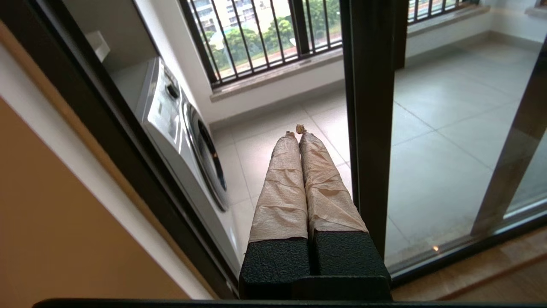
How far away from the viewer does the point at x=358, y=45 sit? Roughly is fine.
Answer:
0.44 m
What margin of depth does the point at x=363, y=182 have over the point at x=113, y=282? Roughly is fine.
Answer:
0.30 m
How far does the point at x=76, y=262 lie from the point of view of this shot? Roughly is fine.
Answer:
0.31 m
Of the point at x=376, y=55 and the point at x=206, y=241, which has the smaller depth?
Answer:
the point at x=376, y=55
